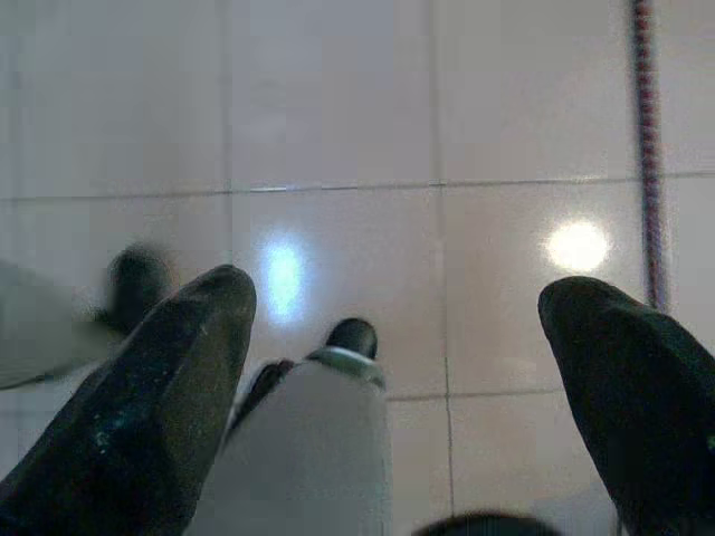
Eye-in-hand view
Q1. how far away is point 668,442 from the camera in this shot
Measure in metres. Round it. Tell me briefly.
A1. The camera sees point 668,442 at a depth of 0.07 metres.

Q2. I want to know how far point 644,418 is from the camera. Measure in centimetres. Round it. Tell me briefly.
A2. The range from the camera to point 644,418 is 7 centimetres.

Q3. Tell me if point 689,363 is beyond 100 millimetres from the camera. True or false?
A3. false

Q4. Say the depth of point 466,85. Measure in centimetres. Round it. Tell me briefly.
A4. The camera sees point 466,85 at a depth of 64 centimetres.

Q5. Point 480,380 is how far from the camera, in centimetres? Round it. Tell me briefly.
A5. Point 480,380 appears at a camera distance of 63 centimetres.

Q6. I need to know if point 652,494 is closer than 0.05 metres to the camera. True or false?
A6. false

